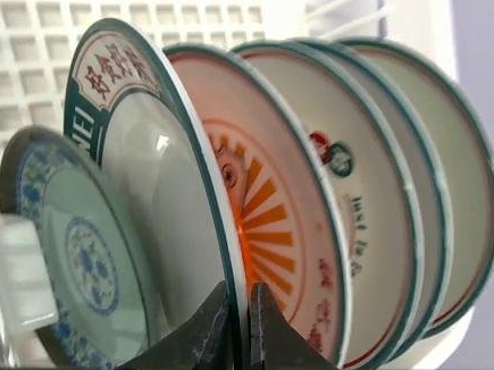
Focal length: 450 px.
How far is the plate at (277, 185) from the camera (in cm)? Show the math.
Physical size ~ 13.6 cm
Edges: (220, 51), (343, 360)
Apparent size = sqrt((343 - 220)**2 + (360 - 51)**2) = 333 px
Distance = focal length * physical size / apparent size = 450 * 13.6 / 333 = 18.4 cm
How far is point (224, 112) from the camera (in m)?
0.204
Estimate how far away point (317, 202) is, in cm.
16.9
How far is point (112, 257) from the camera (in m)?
0.202
